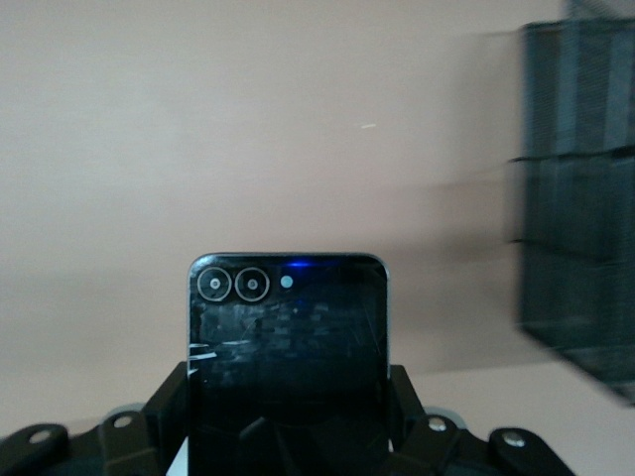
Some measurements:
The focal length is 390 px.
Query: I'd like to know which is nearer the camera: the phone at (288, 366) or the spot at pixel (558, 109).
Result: phone at (288, 366)
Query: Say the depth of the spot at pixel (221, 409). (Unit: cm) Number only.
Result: 13.7
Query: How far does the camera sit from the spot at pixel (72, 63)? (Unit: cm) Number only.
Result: 36.4
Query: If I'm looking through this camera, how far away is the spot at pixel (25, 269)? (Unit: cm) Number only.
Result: 38.8
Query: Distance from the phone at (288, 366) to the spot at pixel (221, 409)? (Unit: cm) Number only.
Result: 2.9
